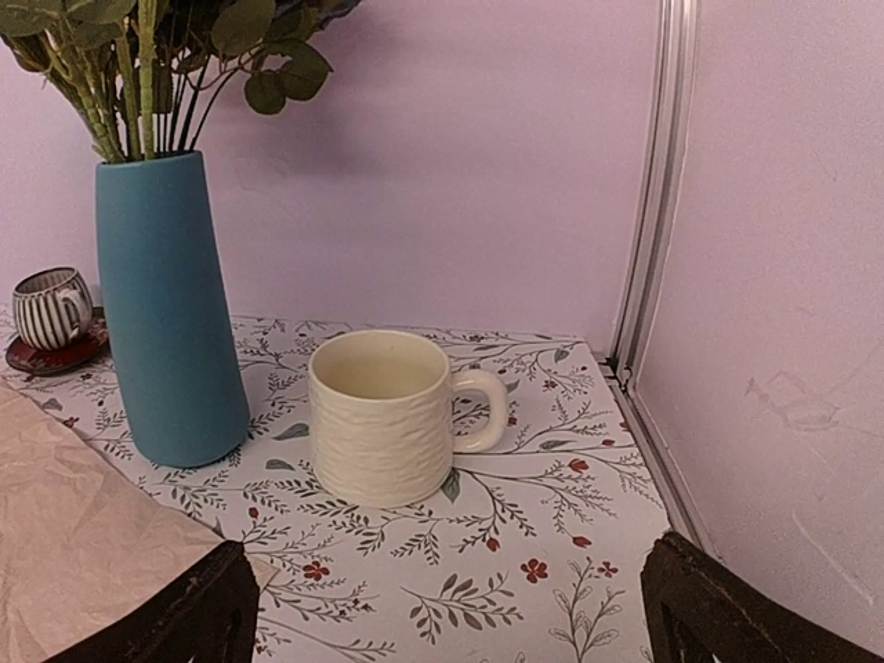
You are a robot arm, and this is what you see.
Tell me the coordinates of the cream mug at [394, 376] in the camera's frame of reference, where the axes are x right, y down, z forward, in cm.

(-3.5, 3.2, 32.5)

xyz of the vase relative to the camera, in cm, axes x right, y down, z forward.

(-16.9, 1.4, 26.1)

